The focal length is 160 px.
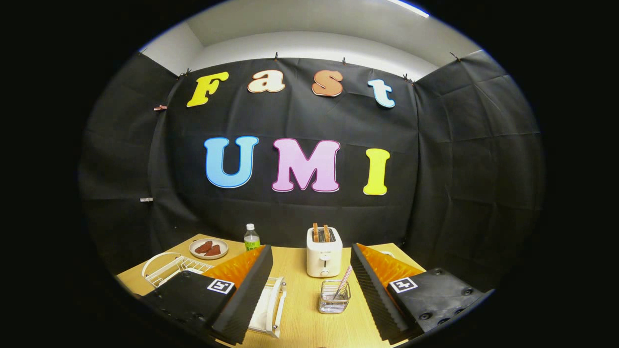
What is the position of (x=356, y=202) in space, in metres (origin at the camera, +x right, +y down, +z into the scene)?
(0.263, 0.184, 0.863)

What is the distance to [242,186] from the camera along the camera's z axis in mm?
796

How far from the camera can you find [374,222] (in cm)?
87.3

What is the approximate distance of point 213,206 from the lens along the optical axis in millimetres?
775

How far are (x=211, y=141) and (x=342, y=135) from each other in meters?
0.749

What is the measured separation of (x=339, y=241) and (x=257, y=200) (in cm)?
49.0

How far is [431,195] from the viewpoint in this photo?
2.600 ft

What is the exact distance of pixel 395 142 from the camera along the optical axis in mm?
914

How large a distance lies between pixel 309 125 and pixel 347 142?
24.1 cm

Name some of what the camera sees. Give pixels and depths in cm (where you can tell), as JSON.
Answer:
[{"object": "basket", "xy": [331, 298]}, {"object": "toaster", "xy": [324, 253], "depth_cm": 45.9}, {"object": "dish rack", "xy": [174, 268]}]

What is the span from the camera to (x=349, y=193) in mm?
861

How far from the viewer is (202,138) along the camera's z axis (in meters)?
0.780

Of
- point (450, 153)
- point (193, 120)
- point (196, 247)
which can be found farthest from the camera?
point (193, 120)

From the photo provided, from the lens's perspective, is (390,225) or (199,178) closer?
(199,178)

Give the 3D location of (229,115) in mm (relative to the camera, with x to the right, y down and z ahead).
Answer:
(-466, -390, 803)

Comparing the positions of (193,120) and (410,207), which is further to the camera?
(410,207)

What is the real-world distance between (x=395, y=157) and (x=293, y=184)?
64.7cm

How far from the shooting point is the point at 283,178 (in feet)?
2.699
